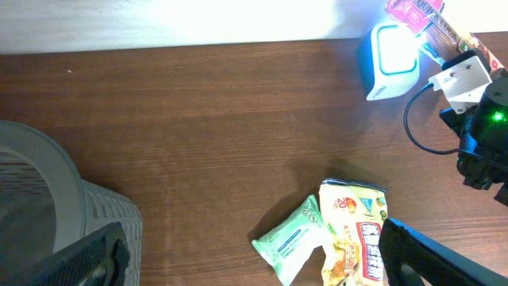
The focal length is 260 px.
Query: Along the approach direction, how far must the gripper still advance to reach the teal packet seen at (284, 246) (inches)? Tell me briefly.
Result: 9.0 inches.
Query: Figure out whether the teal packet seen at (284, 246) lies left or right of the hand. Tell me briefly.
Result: Right, that's it.
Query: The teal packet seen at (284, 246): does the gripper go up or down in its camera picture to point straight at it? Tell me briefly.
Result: Should be down.
